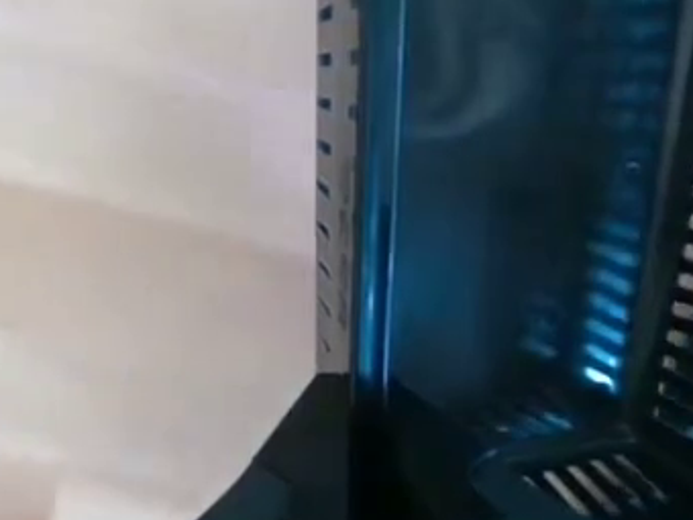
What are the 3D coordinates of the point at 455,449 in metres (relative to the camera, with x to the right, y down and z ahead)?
(0.012, 0.022, 0.076)

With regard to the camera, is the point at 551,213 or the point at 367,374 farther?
the point at 551,213

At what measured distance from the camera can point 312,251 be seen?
19.7 cm

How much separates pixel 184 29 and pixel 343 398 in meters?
0.125

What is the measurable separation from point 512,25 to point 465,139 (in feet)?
0.106

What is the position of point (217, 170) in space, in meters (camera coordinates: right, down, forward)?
(-0.037, -0.025, 0.187)

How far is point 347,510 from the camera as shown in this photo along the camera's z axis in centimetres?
6.3

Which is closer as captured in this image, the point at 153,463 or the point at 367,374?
the point at 367,374

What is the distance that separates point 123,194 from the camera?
7.27 inches

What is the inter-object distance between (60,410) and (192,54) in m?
0.116

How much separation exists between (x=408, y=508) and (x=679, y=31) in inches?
7.07

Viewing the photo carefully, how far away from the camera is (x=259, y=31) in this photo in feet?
0.588

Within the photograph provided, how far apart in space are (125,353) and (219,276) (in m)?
0.038

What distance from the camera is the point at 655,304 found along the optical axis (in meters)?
0.208

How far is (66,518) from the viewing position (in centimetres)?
21.0

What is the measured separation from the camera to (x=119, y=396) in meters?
0.200

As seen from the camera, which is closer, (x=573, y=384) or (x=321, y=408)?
(x=321, y=408)

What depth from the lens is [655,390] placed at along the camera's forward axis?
0.208 meters

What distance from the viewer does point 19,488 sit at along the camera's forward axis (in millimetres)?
205

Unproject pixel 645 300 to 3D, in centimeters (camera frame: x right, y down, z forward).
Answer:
(9.0, 1.3, 20.9)

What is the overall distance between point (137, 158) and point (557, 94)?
0.118 metres
